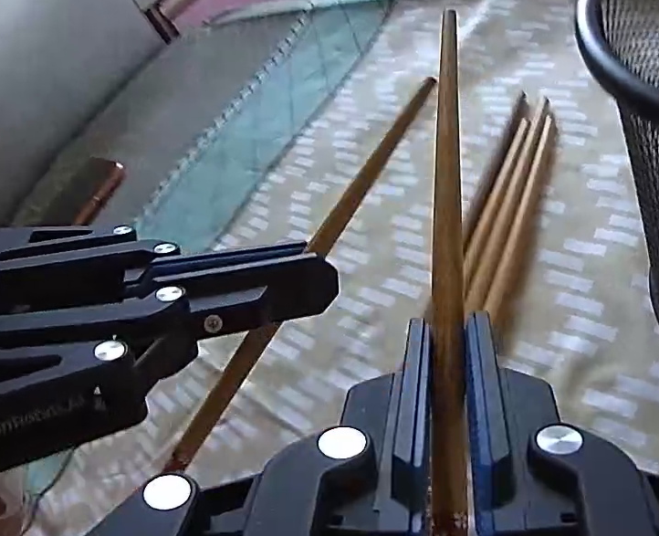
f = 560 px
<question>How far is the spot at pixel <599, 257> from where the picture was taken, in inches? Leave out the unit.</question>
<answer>6.6</answer>
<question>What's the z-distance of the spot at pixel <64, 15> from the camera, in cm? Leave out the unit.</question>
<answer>48.7</answer>
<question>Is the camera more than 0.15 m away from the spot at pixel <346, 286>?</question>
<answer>yep</answer>
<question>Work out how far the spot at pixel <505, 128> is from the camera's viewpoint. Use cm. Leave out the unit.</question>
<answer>22.8</answer>
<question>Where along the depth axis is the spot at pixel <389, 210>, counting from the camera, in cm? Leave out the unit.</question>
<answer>23.7</answer>
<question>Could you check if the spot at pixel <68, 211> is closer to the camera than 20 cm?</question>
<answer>nope</answer>
